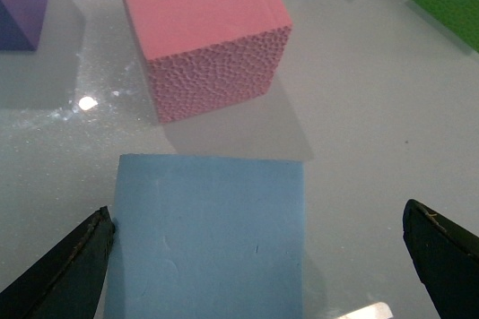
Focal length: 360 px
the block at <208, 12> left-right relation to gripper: left
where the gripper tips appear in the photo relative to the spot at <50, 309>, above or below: above
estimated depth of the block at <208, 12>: 13.8 cm
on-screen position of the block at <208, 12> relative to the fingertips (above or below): above
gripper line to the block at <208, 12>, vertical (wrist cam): 3.9 cm up
